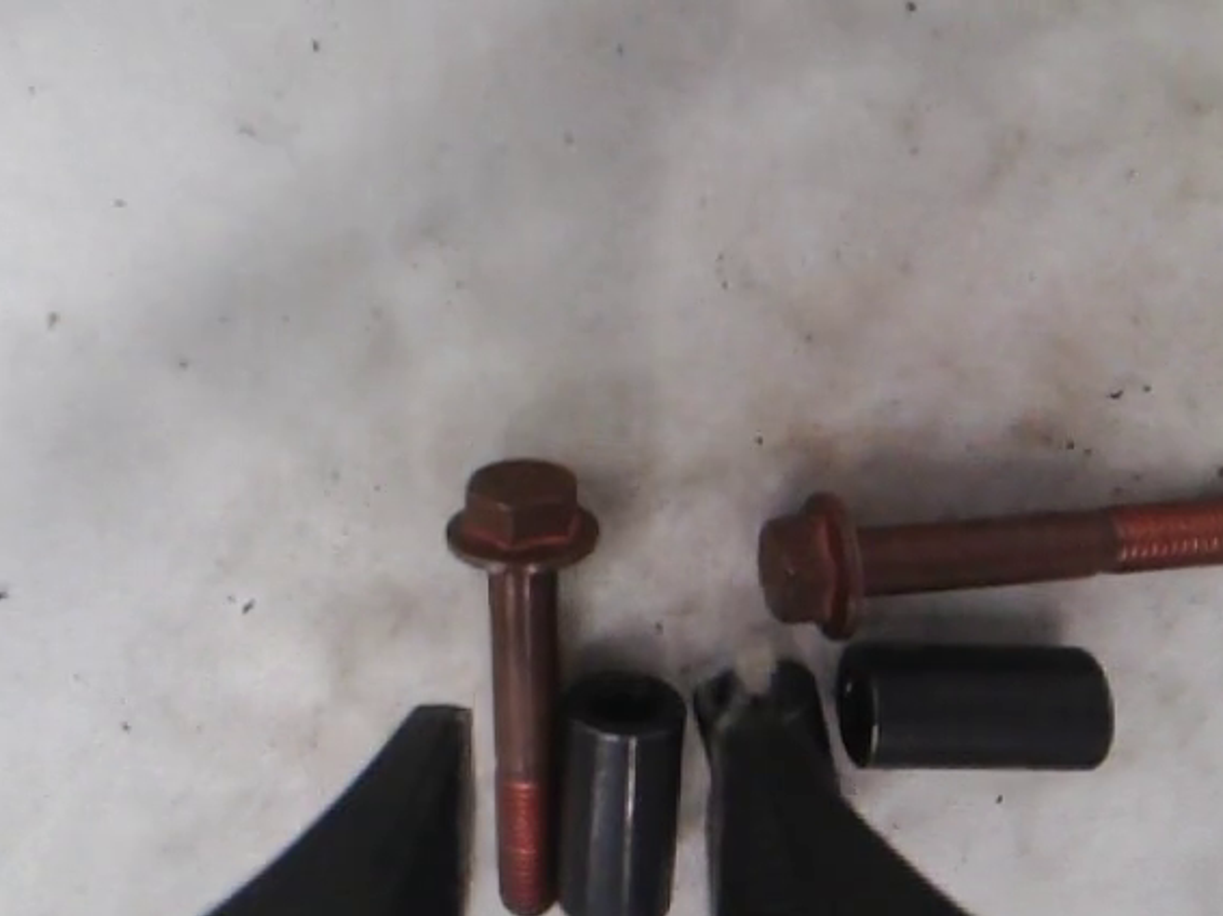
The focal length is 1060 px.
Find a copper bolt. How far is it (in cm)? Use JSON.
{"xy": [517, 716], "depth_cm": 14.5}
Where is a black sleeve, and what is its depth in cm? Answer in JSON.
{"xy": [619, 802], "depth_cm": 14.4}
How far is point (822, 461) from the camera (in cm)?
15.0
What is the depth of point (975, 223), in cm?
14.0
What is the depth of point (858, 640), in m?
0.159
